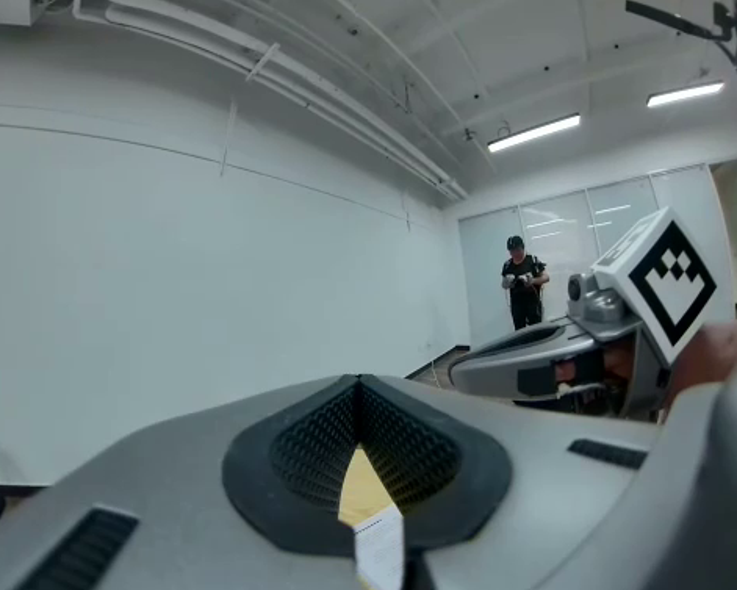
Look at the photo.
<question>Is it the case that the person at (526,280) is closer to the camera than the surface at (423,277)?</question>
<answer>Yes</answer>
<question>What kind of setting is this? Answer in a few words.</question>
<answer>A large indoor room with white walls</answer>
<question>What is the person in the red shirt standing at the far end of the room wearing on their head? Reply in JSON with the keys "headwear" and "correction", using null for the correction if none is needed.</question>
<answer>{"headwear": "a dark cap", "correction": "The person's shirt is black, not red."}</answer>
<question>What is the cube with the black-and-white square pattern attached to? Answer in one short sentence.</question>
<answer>The cube is mounted on a grey hand-held gripper device.</answer>
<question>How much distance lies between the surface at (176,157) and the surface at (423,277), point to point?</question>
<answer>2.97 m</answer>
